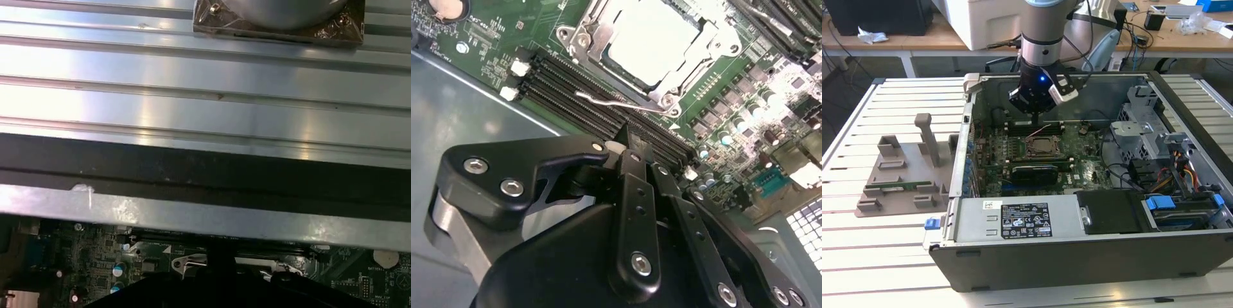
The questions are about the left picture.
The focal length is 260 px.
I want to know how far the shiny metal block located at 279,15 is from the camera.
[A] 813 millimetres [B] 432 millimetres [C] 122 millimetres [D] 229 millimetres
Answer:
D
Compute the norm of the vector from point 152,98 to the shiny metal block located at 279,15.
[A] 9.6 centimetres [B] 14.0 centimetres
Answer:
B
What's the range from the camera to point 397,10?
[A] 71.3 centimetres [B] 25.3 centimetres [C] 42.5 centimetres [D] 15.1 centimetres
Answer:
B
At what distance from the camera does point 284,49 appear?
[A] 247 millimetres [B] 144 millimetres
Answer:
A
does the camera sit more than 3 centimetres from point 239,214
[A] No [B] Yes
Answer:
B
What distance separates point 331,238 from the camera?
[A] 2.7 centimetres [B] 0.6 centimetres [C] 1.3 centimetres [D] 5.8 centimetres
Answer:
D
